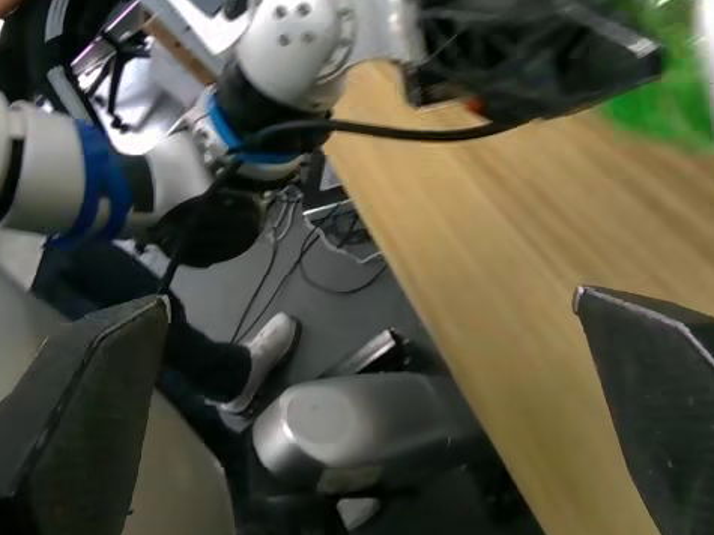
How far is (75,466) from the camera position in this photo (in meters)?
0.07

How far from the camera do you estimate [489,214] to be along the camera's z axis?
463mm

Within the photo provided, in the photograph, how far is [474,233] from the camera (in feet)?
1.52

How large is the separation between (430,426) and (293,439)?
0.13 metres

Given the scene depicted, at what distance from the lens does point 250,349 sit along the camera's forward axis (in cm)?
130.5

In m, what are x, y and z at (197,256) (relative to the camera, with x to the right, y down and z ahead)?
(-0.100, -0.007, 0.368)

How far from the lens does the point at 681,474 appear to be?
7.7cm

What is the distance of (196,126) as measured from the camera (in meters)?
0.34

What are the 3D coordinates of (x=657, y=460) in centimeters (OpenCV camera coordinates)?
(4.0, 2.6, 8.2)

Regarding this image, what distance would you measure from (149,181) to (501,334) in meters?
0.25

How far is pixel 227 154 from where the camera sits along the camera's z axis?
1.076 ft

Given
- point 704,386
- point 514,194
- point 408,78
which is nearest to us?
point 704,386

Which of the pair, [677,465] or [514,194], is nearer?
[677,465]

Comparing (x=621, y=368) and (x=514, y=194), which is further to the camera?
(x=514, y=194)

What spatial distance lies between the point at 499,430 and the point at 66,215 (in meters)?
0.30

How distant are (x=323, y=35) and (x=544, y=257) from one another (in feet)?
0.76

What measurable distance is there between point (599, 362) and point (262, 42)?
0.23 m

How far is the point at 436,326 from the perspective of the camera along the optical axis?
45.5 centimetres

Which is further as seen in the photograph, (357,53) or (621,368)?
(357,53)

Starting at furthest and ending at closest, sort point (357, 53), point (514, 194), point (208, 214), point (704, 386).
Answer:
point (514, 194) → point (208, 214) → point (357, 53) → point (704, 386)

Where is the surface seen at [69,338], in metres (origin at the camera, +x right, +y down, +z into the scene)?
(-0.038, 0.009, 0.076)

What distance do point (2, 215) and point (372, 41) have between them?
0.21 m

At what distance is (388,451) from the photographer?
0.49 m
